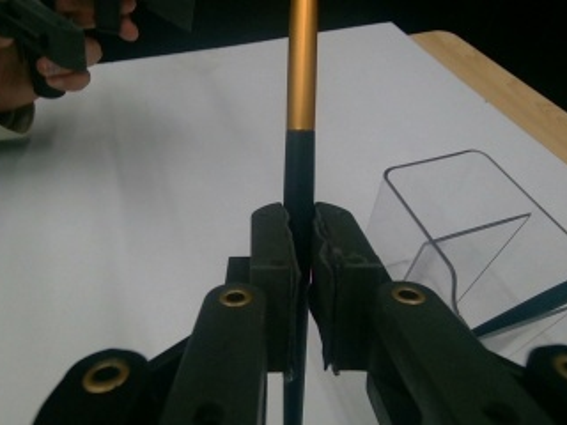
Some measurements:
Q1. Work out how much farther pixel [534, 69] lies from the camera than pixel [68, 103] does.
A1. 99.3 cm.

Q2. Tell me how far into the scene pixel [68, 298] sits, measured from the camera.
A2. 25.0 cm.

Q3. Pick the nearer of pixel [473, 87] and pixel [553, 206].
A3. Pixel [553, 206].

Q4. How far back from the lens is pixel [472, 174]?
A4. 21.7 cm.

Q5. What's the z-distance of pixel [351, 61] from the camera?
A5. 47.5 cm.

